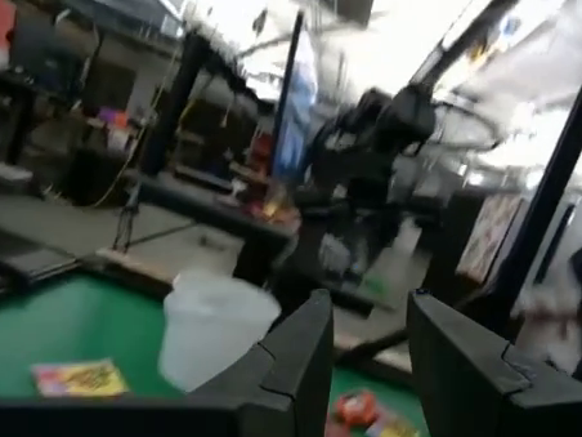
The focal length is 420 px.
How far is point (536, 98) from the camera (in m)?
3.924
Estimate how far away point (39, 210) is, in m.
3.540
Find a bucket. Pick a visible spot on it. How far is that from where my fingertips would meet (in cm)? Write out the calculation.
Where the fingertips would meet: pixel (372, 309), depth: about 11.0 cm
Bucket: pixel (207, 337), depth: about 49.1 cm
Forward = object depth - fingertip depth = 49.1 - 11.0 = 38.1 cm
Right of the fingertips: about -15.8 cm
Down from the fingertips: about 10.0 cm
Distance = sqrt(forward^2 + right^2 + down^2) = sqrt(38.1^2 + (-15.8)^2 + 10.0^2) = 42.4 cm
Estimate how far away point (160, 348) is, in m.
0.584
